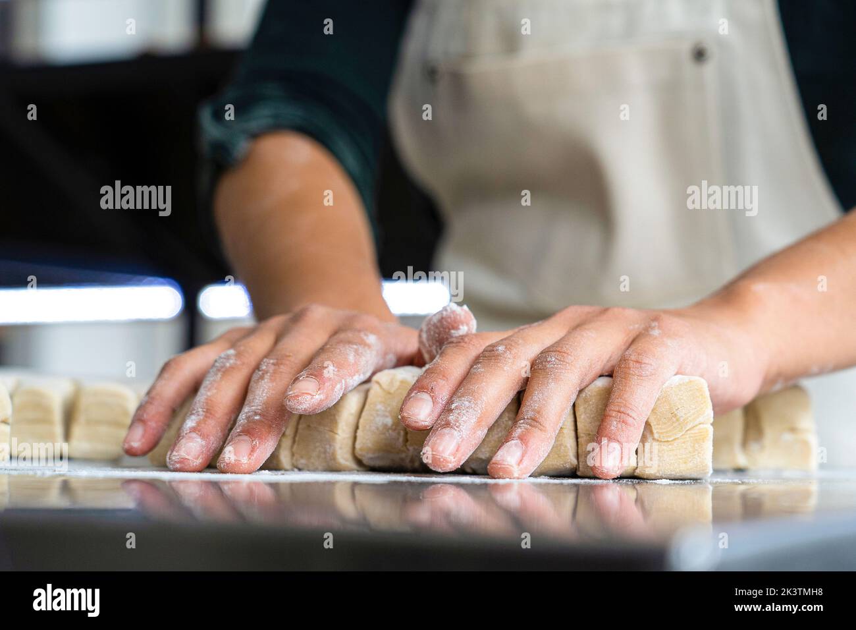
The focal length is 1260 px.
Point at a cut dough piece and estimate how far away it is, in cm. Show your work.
Location: (388, 425)
Edges: (387, 470), (390, 370)
Span in the image = √((390 - 387)² + (470 - 370)²) = 100 px
Physical span ≈ 4.3 cm
Distance from the camera = focal length · physical span / span in the image = 1260 · 4.3 / 100 = 54.2 cm
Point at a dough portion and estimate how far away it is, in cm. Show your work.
Location: (660, 433)
Edges: (578, 427), (711, 433)
Span in the image = √((711 - 578)² + (433 - 427)²) = 133 px
Physical span ≈ 5.4 cm
Distance from the camera = focal length · physical span / span in the image = 1260 · 5.4 / 133 = 51.2 cm
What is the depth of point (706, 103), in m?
0.777
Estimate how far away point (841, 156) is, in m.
0.733
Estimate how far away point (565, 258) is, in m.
0.802
